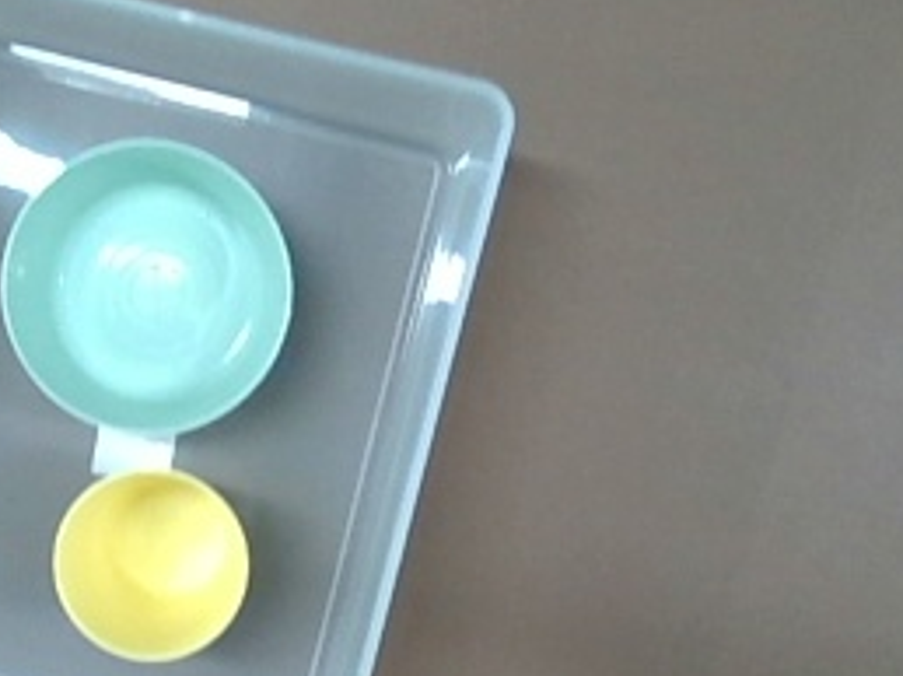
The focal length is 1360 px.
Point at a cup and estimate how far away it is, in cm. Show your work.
Pixel: (148, 565)
Endpoints: (54, 567), (250, 567)
Apparent span = 250 − 54 = 196 px
Real span ≈ 7.9 cm
Depth = focal length × real span / apparent span = 1360 × 7.9 / 196 = 54.8 cm
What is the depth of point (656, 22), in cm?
59.1
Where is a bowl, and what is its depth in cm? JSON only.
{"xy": [148, 288], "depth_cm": 60.6}
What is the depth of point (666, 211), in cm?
60.2
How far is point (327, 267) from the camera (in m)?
0.608
